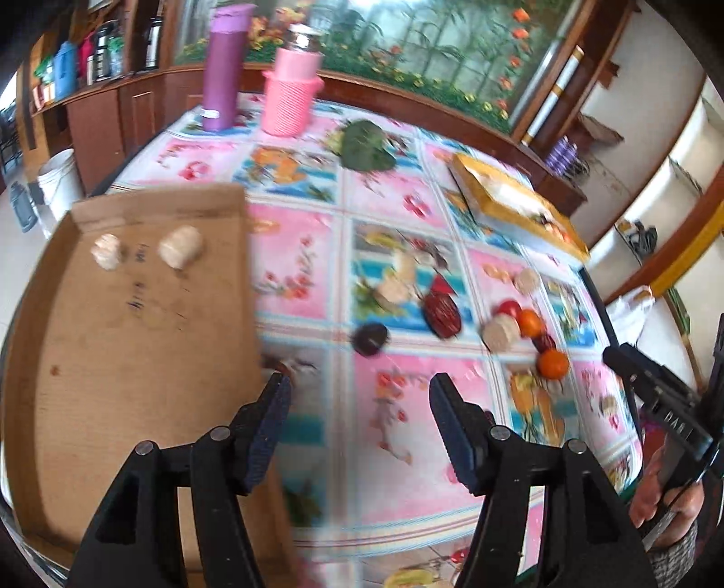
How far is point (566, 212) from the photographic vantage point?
4.340 ft

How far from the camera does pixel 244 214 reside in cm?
21.9

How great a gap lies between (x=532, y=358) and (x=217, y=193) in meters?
0.362

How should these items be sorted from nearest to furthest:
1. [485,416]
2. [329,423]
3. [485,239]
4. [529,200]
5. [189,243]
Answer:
[485,416], [329,423], [189,243], [485,239], [529,200]

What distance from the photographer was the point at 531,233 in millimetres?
372

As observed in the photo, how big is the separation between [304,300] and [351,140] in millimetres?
251

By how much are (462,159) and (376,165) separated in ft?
0.690

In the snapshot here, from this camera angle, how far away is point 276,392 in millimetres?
104

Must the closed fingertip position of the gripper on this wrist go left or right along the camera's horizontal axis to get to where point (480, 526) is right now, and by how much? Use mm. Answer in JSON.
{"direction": "right", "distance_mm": 27}

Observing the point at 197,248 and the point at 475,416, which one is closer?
the point at 475,416

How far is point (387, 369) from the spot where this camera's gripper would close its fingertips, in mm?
80

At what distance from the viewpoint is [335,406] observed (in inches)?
7.04

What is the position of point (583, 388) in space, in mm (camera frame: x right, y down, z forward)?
(288, 109, 261)

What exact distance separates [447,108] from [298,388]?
139.2cm

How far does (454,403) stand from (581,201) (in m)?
1.894

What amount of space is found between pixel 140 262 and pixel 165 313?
0.211ft

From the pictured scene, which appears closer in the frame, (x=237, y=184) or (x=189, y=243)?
(x=189, y=243)

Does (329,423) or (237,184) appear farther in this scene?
(237,184)

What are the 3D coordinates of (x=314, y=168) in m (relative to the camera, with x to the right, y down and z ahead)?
(-0.061, -0.179, 0.335)

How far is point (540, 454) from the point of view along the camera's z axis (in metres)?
0.061

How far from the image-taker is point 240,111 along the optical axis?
0.397 m

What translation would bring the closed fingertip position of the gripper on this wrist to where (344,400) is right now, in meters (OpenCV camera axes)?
(-0.011, 0.031, 0.053)

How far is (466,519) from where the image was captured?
0.150m

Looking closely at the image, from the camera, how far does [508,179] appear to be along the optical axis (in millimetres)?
481

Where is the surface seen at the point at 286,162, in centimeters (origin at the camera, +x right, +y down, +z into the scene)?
(-10.0, -19.0, 32.8)

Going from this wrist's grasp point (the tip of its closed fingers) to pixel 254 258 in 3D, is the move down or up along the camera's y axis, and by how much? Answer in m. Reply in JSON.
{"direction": "up", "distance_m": 0.075}

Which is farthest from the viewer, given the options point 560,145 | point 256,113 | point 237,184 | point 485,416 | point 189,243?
point 560,145
